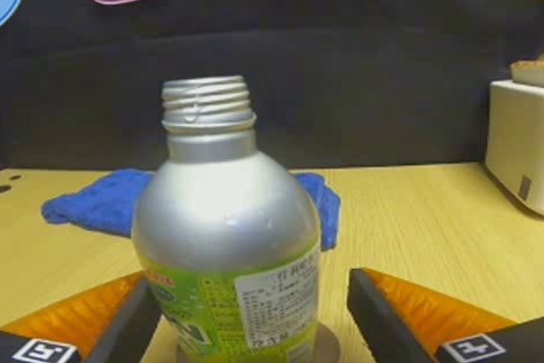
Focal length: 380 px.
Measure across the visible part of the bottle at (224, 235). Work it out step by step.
Real size ≈ 6.3 cm
Endpoints: (132, 235), (318, 235)
Apparent size = 318 - 132 = 186 px
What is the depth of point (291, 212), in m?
0.119
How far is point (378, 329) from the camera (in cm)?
10.9
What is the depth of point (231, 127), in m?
0.115
